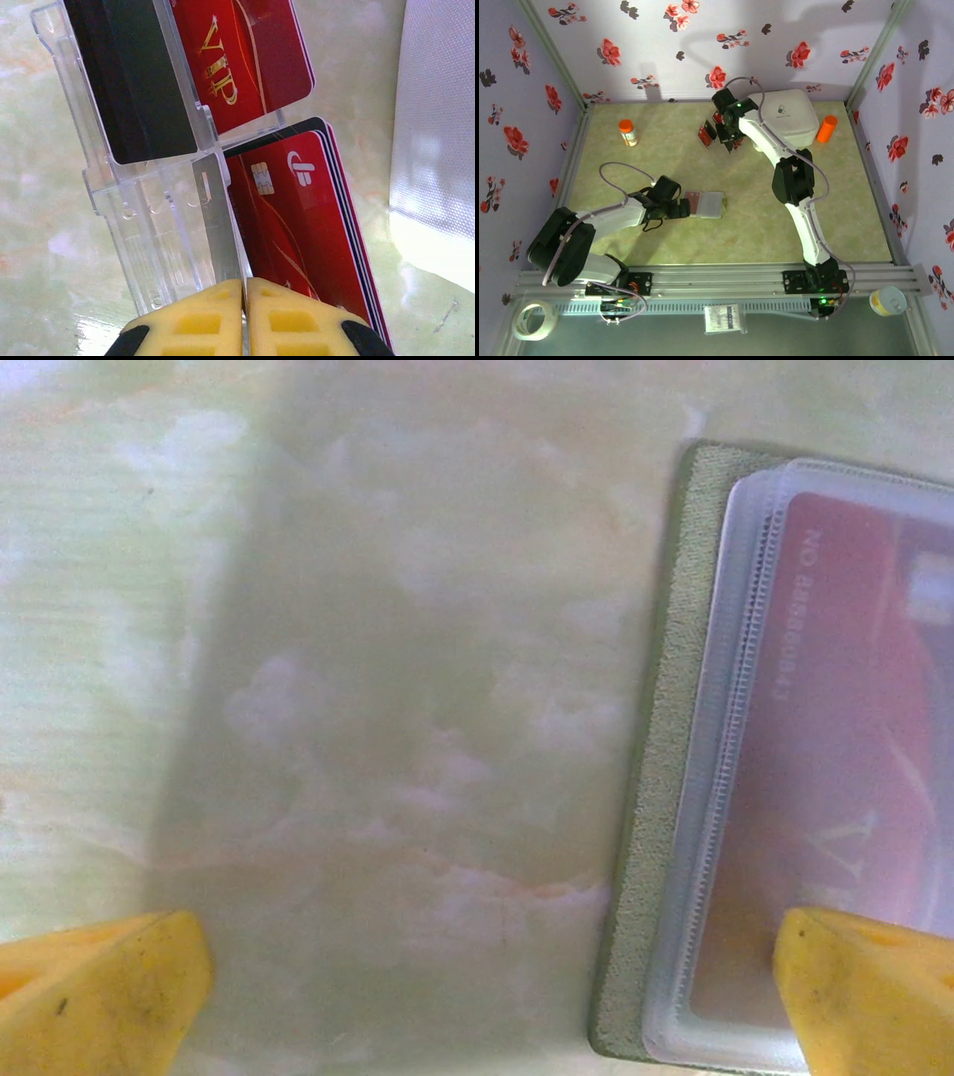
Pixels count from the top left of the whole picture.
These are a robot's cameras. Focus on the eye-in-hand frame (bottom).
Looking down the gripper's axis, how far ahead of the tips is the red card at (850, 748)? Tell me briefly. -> Still 1.1 cm.
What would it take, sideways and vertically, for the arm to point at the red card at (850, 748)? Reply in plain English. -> 5.8 cm to the right and 2.3 cm up, then it's aligned.
